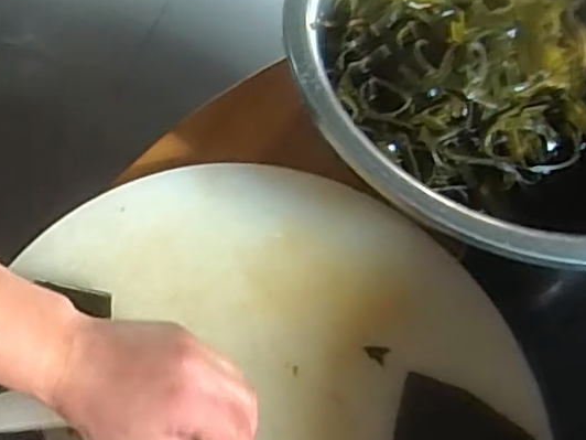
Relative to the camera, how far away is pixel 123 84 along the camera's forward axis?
71.61 inches

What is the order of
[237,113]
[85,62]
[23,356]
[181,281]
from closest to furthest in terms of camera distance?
[23,356]
[181,281]
[237,113]
[85,62]

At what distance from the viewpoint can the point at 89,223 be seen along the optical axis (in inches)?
24.01

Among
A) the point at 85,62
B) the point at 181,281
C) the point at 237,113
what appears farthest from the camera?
the point at 85,62

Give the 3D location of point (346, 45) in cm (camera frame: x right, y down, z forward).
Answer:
(4.9, -16.1, 65.4)

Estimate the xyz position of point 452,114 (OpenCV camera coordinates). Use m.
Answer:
(0.137, -0.094, 0.633)

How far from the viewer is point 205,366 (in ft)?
1.481

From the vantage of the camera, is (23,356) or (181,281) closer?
(23,356)

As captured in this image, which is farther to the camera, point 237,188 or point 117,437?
point 237,188

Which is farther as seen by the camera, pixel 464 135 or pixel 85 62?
pixel 85 62

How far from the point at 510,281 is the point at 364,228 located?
0.239 metres

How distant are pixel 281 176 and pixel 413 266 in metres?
0.140

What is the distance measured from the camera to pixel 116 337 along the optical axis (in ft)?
1.517

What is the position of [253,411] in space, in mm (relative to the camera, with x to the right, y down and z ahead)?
(-26, 120, 471)

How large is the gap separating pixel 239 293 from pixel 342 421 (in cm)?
12.5

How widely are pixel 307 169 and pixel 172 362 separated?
0.928 feet

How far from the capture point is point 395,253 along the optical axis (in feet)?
2.083

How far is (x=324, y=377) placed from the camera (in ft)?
1.939

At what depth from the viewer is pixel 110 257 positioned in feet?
1.965

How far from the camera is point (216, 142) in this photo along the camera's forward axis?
2.293 feet

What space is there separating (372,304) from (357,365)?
0.167 ft

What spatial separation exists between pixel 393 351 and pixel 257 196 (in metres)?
0.173

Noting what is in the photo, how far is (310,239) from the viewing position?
63.3 cm
